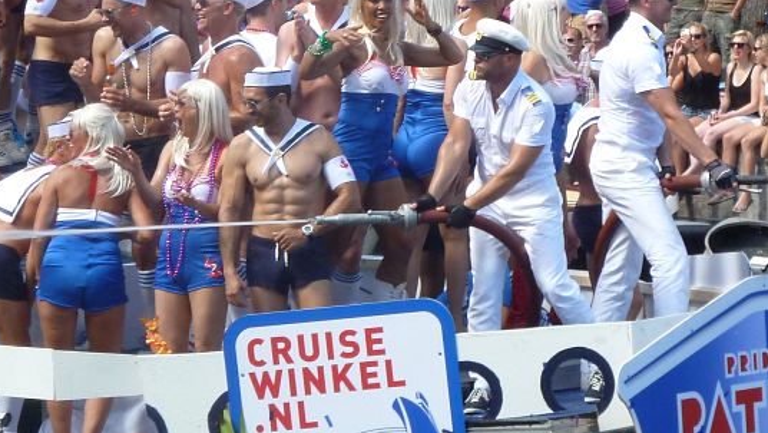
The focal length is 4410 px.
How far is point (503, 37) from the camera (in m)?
19.325
